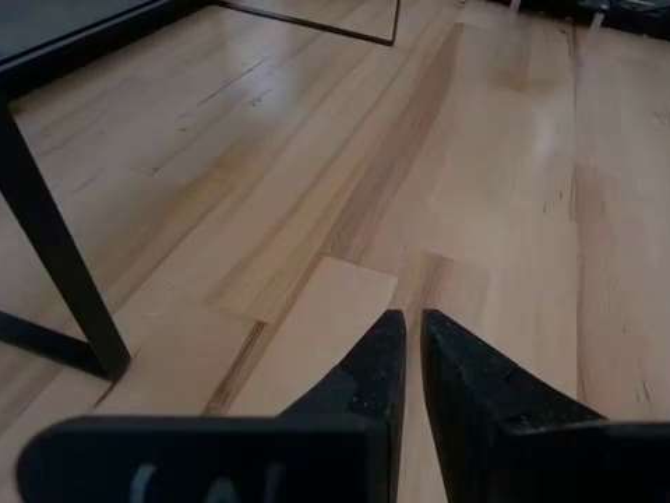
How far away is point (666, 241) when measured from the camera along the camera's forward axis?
270mm

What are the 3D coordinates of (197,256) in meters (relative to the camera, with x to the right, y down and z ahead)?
(-0.069, 0.003, 0.238)

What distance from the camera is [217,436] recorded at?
3.5 cm

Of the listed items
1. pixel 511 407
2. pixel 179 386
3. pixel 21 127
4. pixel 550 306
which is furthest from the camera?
pixel 21 127

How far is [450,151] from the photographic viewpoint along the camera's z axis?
32.4cm

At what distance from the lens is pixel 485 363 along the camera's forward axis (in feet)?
0.242

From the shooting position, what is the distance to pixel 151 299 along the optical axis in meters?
0.217

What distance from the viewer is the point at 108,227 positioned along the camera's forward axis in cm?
24.9

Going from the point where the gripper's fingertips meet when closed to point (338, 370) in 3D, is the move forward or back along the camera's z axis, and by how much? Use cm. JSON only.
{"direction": "back", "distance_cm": 3.4}

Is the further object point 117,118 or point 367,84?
point 367,84

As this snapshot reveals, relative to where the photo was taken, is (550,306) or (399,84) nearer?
(550,306)

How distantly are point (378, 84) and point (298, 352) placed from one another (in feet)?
0.892

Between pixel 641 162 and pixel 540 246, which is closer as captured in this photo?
pixel 540 246

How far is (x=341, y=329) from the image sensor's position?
211 millimetres

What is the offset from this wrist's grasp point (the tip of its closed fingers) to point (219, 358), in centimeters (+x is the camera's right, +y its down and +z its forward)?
(-7.0, 2.5, 9.0)

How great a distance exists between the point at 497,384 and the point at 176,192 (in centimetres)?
24.3

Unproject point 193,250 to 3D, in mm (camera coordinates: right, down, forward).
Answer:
(-72, 0, 241)

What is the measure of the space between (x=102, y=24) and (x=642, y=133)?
0.472 metres

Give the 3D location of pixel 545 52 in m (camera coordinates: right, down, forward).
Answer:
(0.233, -0.221, 0.481)

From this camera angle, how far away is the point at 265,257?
240mm

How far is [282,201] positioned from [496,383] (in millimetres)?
218

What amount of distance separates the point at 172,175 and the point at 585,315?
0.249m

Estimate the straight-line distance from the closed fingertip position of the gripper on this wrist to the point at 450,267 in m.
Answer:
0.141

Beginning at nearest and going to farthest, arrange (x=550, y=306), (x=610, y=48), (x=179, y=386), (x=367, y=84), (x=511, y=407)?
(x=511, y=407), (x=179, y=386), (x=550, y=306), (x=367, y=84), (x=610, y=48)

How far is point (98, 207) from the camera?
0.260m

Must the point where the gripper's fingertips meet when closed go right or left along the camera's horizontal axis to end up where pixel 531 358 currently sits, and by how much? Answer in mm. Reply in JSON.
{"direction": "right", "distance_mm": 71}

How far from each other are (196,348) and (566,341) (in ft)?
0.570
